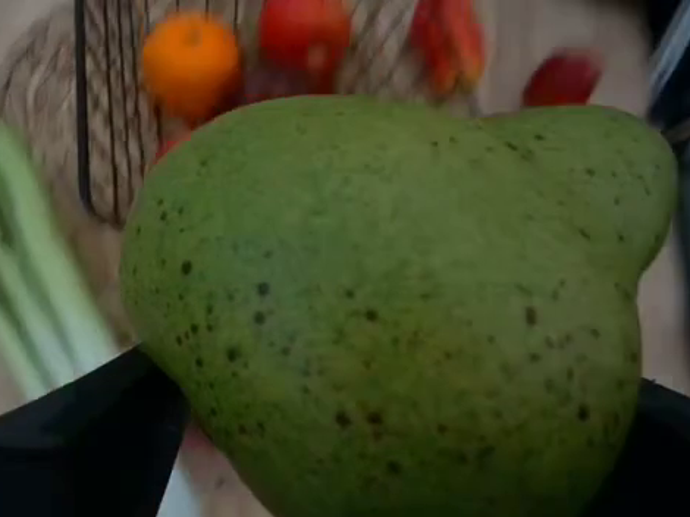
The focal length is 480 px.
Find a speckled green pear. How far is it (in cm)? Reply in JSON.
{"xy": [397, 307], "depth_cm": 6.0}
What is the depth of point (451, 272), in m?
0.060
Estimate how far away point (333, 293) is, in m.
0.062
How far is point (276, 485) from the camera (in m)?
0.069
